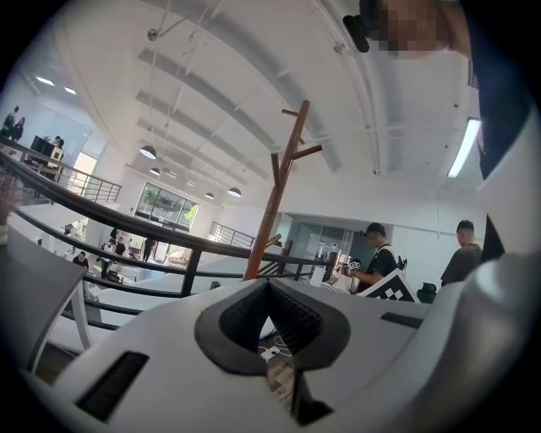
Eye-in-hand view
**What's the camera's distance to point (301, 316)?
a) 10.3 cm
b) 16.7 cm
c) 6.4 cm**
c)

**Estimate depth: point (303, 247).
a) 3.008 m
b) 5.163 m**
b)

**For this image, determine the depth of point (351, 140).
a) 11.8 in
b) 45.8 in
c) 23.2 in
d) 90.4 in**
d)

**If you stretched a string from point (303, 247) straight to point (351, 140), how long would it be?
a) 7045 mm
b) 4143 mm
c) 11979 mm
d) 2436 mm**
b)

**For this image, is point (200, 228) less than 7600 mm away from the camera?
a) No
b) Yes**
b)

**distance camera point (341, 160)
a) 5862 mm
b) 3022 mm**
b)

